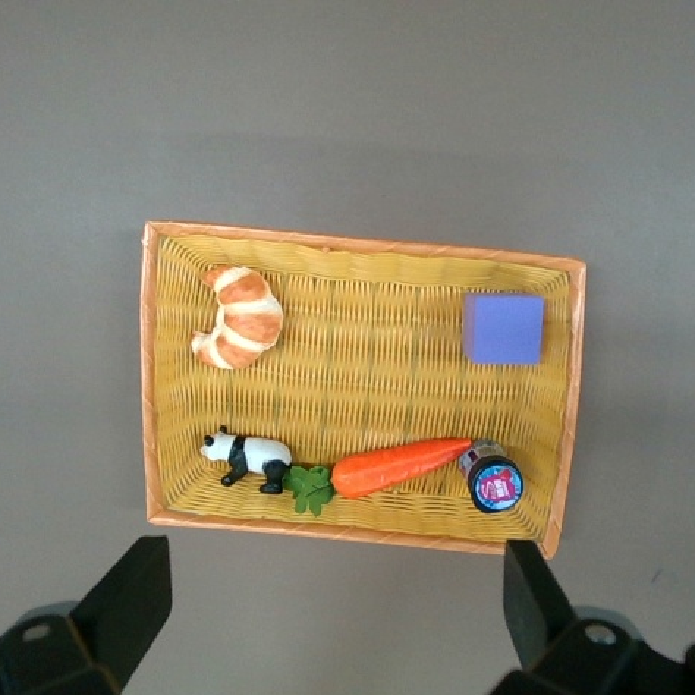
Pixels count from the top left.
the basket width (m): 0.280
